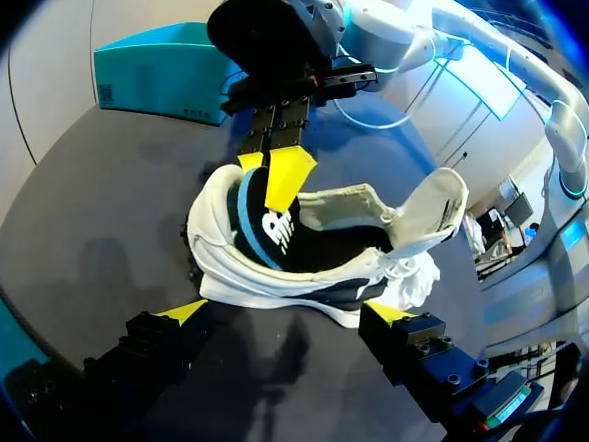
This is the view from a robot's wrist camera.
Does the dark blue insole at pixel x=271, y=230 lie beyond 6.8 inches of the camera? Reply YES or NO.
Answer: NO
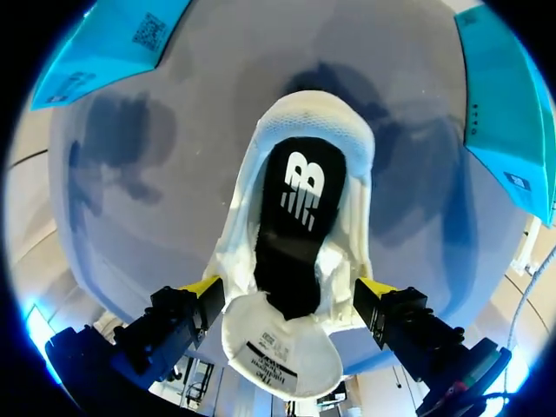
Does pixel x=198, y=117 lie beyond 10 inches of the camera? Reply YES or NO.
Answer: NO
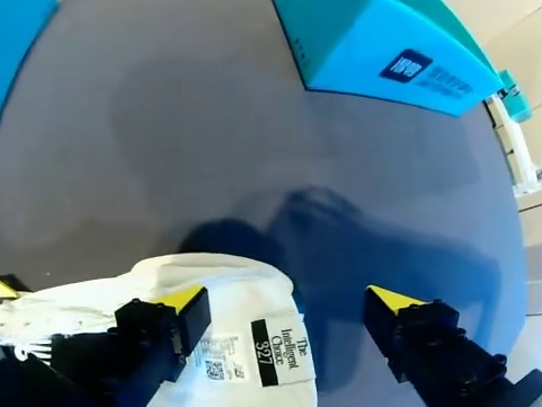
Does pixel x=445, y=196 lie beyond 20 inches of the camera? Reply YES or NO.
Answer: NO
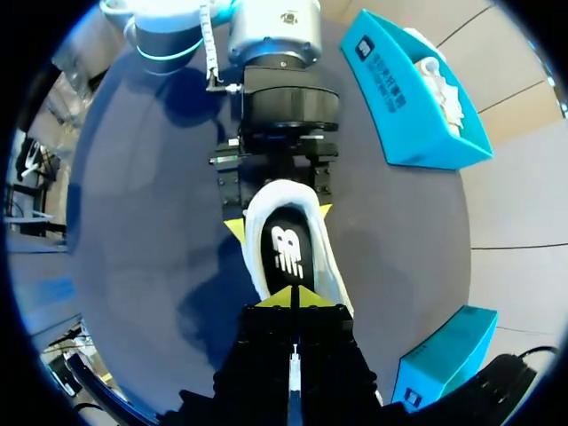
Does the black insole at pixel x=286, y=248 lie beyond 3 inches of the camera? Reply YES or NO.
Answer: YES
